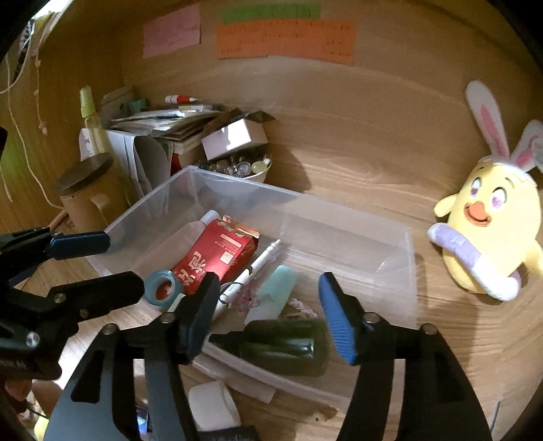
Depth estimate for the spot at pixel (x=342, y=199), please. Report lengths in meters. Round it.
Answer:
0.33 meters.
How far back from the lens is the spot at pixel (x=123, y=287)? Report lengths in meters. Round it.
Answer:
0.08 meters.
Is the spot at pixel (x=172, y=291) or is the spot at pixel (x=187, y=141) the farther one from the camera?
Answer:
The spot at pixel (x=187, y=141).
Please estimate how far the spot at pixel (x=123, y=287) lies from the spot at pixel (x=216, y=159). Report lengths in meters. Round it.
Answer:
0.23 meters.
